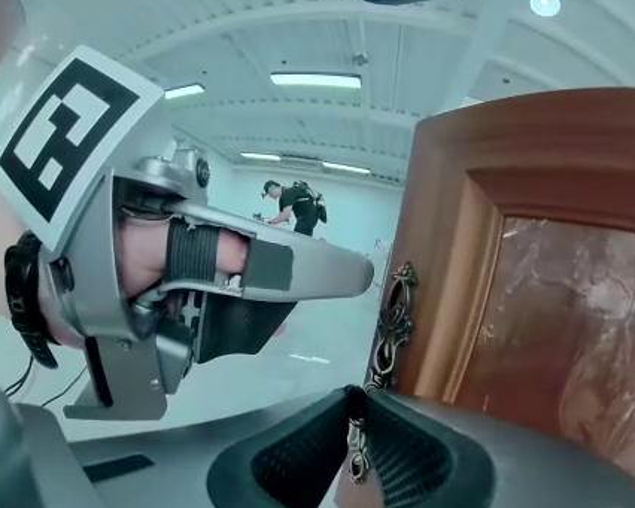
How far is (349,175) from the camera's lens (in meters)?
6.269

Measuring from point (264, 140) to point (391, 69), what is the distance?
158.24 inches

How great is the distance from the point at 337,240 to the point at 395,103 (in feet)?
12.776

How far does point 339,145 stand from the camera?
5076mm

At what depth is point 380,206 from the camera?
6.099 m

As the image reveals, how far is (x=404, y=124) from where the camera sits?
10.734ft

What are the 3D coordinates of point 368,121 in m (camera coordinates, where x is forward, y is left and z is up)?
(3.573, -0.823, 2.333)

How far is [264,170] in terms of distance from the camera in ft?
22.854

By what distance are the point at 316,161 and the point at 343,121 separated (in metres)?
2.185

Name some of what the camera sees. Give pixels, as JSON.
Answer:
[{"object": "small drop handle", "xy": [355, 443]}]

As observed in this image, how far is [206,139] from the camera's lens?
235.53 inches

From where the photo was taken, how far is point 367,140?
4.500 m

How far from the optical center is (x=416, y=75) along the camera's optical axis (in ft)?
7.600

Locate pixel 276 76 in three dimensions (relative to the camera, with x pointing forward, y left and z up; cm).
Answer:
(264.5, 61.8, 236.8)

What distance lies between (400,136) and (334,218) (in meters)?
2.965
